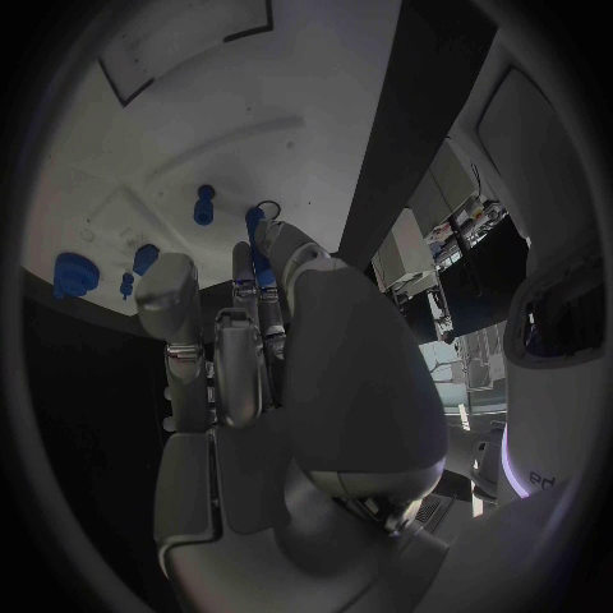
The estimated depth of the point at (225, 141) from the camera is 0.076m.
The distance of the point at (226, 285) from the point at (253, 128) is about 0.196m.
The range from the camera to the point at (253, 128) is 0.076m.
